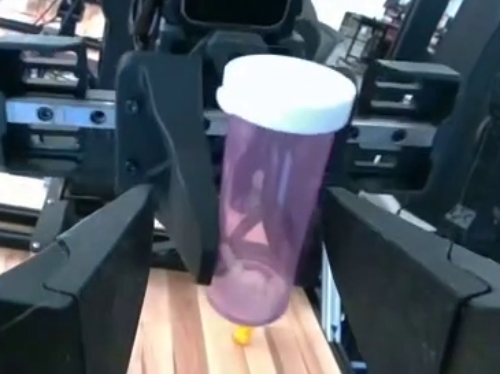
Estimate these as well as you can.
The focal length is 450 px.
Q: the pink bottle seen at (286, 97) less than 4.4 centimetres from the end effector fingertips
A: Yes.
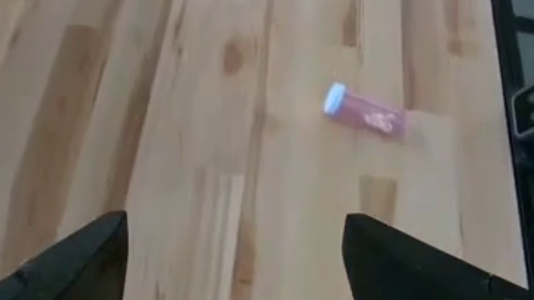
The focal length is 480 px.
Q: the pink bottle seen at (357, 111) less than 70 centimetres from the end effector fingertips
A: Yes.
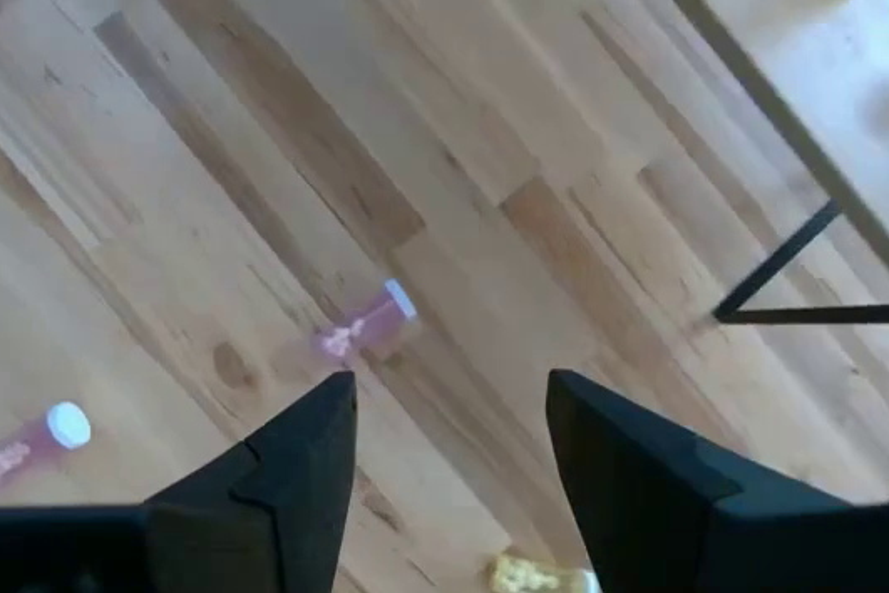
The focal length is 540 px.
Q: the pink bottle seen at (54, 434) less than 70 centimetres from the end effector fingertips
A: Yes.
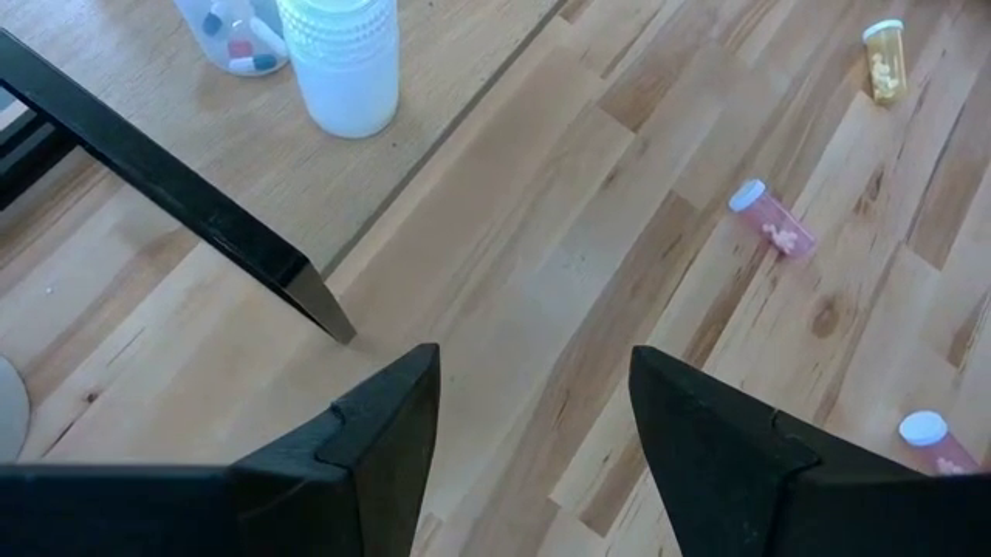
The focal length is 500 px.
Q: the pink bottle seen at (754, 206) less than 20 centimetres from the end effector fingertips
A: No.
